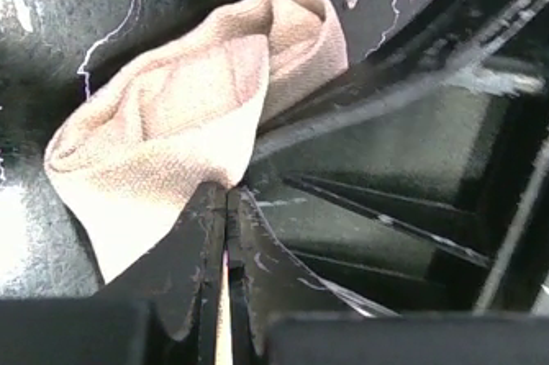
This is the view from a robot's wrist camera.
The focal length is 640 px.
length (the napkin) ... 0.083m
